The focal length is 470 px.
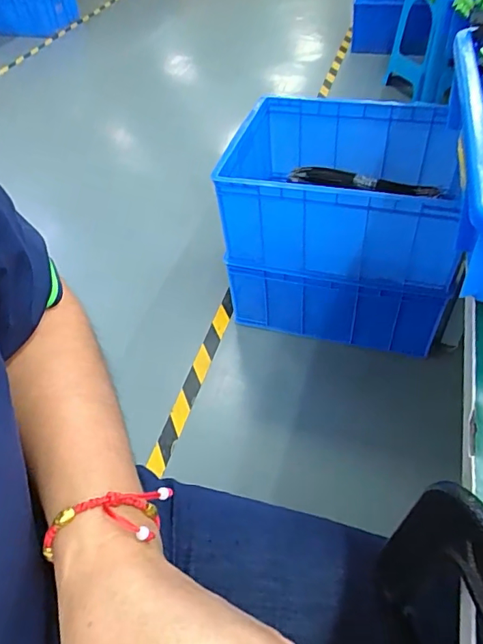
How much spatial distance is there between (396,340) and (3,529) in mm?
1068

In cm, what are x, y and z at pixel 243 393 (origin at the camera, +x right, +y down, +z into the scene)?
(0.4, 17.6, 116.6)

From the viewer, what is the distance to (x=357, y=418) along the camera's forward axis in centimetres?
99.4

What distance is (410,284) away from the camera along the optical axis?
1.032m

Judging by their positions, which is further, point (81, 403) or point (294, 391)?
point (294, 391)

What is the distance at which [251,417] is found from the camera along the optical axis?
43.07 inches

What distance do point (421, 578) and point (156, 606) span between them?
17.8 cm

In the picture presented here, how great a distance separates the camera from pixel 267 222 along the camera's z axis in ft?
3.368

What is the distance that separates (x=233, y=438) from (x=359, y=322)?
415 mm

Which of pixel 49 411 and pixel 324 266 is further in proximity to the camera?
pixel 324 266

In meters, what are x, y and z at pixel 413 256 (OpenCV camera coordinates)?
(0.357, -0.136, 0.982)

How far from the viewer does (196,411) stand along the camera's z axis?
113.1 cm

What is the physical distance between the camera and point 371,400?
1.018m

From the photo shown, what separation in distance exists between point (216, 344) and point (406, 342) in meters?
0.491

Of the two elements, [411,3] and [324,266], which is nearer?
[324,266]

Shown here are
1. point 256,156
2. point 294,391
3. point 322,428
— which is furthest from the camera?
point 256,156

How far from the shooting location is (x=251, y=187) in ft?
3.157

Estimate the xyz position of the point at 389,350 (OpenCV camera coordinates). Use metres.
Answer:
(0.366, 0.070, 1.169)

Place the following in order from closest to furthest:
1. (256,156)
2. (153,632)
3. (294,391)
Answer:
(153,632)
(294,391)
(256,156)

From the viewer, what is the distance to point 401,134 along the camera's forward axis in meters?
1.188

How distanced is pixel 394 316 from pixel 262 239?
14.10 inches

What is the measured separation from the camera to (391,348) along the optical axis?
1.167 m

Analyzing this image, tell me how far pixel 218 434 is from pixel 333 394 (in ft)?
0.909
